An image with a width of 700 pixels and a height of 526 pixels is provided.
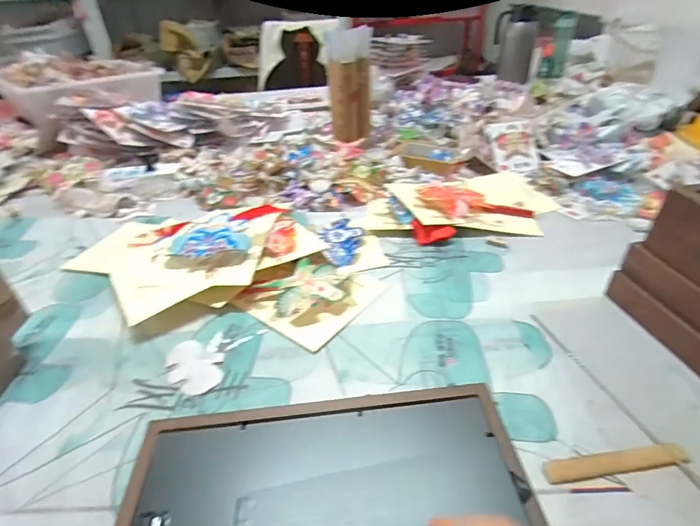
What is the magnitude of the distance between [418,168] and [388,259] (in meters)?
0.363

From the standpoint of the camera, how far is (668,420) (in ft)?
1.415

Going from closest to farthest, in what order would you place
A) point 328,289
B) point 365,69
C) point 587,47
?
point 328,289 < point 365,69 < point 587,47

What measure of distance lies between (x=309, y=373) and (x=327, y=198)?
0.456m

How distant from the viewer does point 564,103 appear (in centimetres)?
128.5

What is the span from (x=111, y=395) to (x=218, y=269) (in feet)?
0.709

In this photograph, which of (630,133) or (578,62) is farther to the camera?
(578,62)

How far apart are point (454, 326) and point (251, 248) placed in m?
0.337

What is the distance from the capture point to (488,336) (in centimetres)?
54.1

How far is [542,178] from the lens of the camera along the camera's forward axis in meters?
0.894

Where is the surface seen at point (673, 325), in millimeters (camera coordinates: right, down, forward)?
(404, 79, 504)

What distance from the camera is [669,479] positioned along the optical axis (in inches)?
15.05

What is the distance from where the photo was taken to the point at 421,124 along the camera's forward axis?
1243 millimetres

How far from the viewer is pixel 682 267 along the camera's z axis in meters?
0.492

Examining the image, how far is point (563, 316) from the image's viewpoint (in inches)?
22.38

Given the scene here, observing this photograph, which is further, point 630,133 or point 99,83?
point 99,83

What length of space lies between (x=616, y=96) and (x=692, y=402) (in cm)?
94.5

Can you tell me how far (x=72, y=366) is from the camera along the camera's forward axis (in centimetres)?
53.8

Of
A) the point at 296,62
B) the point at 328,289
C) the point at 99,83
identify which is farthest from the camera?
the point at 296,62

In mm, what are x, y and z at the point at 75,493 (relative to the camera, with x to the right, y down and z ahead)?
(-275, 231, 405)

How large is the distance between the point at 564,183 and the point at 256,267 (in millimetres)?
686

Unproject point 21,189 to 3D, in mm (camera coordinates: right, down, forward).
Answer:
(-832, -186, 1023)

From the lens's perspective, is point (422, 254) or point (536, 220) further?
point (536, 220)
